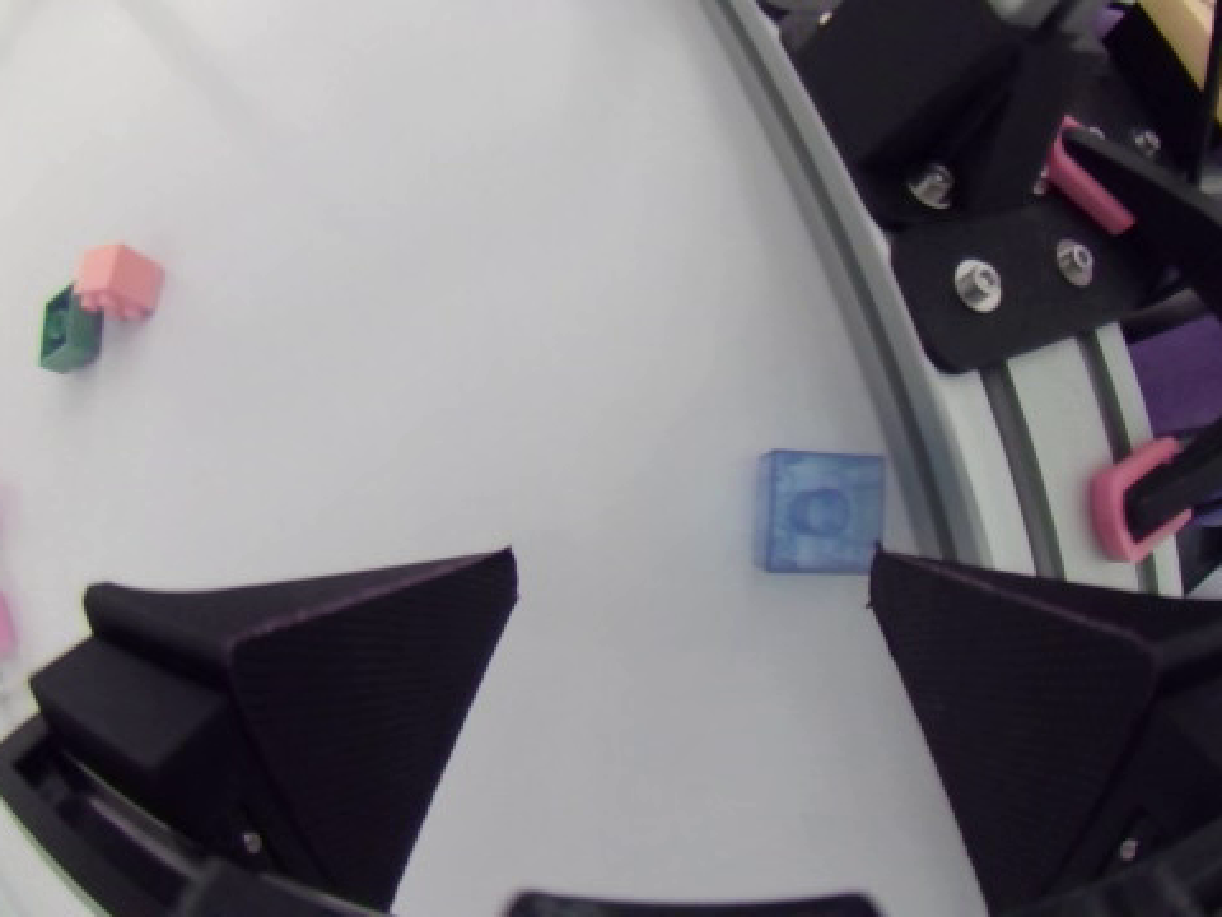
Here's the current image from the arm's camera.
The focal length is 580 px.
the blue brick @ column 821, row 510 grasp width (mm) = 33
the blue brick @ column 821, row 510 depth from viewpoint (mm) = 145
